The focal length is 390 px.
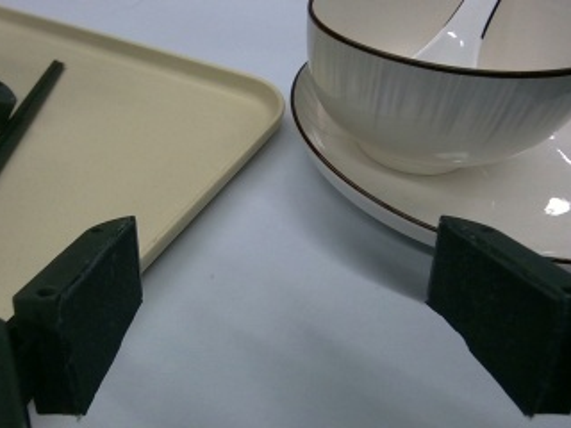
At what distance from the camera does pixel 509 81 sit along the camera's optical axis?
0.394 feet

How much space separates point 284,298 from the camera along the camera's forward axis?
5.56 inches

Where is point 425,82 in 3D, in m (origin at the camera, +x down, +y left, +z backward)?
(-0.041, -0.044, -0.126)

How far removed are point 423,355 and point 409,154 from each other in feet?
0.241

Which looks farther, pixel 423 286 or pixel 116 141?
pixel 116 141

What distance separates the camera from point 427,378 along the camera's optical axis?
0.405ft

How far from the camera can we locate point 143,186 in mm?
175

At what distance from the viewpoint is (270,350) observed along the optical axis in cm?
12.7

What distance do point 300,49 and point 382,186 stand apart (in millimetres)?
157

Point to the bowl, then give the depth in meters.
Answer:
(455, 98), 0.127 meters

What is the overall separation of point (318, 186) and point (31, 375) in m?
0.144

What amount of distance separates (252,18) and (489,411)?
0.320 m

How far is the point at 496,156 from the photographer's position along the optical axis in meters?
0.151

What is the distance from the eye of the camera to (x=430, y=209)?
17.1 cm

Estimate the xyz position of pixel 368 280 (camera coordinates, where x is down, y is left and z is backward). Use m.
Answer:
(0.025, -0.031, -0.148)

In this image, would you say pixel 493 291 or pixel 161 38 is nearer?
pixel 493 291

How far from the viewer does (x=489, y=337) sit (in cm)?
8.0

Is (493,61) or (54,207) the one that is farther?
(493,61)
